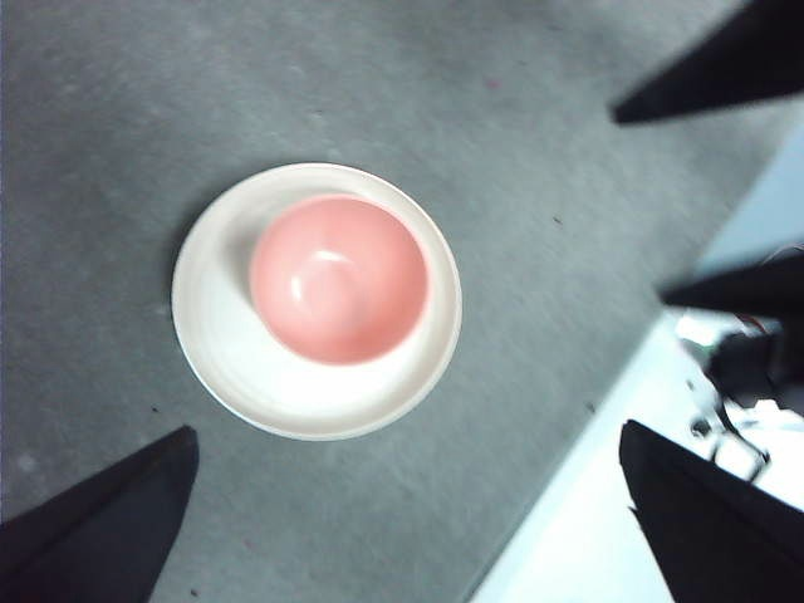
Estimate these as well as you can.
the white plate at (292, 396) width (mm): 206
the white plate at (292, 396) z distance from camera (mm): 410
